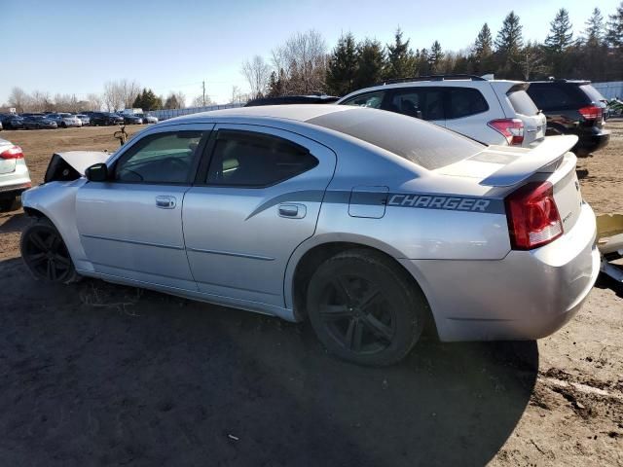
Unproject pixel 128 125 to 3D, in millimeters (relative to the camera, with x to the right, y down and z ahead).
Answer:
(-22290, -13255, 59031)

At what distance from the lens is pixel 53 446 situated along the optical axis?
2510 millimetres

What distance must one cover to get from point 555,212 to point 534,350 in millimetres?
1040

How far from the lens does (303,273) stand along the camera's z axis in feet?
10.2

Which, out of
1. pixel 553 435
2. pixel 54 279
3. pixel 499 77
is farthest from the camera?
pixel 499 77

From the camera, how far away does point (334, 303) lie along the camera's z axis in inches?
121

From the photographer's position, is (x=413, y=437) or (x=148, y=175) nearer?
(x=413, y=437)

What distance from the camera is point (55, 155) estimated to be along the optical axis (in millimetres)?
5004

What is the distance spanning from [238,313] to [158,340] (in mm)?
660

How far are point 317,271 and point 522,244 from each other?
118 centimetres

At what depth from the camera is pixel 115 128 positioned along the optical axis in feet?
150

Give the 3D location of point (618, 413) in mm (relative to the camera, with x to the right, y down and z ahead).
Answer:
(1603, 943, 2523)

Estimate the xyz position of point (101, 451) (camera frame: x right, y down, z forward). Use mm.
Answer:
(-1060, 1105, 2443)

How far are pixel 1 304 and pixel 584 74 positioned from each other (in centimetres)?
7153

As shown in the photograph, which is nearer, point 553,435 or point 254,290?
point 553,435

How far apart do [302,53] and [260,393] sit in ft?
145

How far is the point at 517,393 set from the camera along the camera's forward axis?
2725mm

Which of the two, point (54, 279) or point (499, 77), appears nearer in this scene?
point (54, 279)

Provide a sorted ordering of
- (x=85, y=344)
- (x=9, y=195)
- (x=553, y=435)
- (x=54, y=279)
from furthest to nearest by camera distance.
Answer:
(x=9, y=195) → (x=54, y=279) → (x=85, y=344) → (x=553, y=435)

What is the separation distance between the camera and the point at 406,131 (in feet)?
11.0

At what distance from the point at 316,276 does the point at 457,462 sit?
1.27m

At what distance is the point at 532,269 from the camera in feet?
7.88

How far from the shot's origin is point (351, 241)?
9.16 feet
